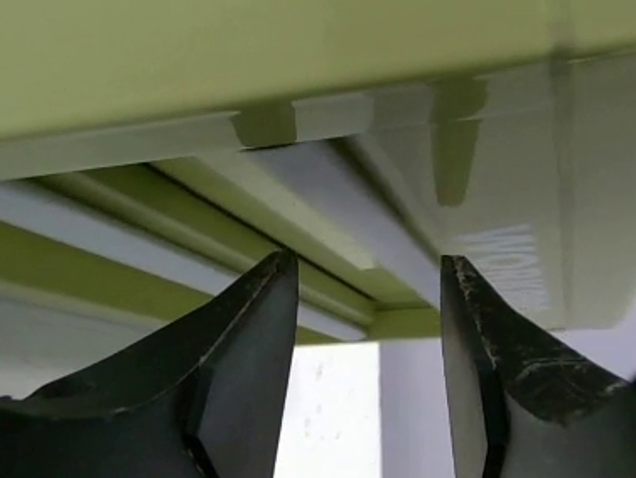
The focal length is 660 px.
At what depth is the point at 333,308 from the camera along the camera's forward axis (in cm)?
29.5

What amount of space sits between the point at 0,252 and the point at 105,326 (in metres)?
0.079

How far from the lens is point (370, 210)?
130mm

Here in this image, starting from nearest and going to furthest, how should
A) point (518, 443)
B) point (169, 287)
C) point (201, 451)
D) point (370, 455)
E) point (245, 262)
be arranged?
point (518, 443), point (201, 451), point (245, 262), point (169, 287), point (370, 455)

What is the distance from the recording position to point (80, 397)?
0.241 ft

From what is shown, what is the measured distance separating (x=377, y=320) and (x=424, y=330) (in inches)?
0.98

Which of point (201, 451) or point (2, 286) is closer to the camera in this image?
point (201, 451)

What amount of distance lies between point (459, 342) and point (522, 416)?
0.047 m

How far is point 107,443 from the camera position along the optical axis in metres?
0.057

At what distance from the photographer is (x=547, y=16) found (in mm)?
73

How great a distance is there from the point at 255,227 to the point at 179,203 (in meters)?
0.040

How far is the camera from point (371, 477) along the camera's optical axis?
591mm

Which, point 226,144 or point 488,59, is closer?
point 488,59

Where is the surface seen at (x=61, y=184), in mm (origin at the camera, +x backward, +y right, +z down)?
(-138, -51, -11)

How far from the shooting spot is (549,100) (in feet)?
0.270

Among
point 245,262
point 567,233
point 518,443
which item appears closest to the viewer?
point 518,443

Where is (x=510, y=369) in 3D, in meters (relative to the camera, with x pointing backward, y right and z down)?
(-0.082, 0.024, 0.016)

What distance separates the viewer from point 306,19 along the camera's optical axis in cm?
8.4

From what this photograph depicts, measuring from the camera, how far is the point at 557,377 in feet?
0.253

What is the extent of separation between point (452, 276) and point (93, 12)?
75 mm

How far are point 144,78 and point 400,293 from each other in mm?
231

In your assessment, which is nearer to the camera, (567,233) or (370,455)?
(567,233)

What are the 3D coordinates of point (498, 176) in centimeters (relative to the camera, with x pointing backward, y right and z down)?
(-11.0, 3.1, -1.1)
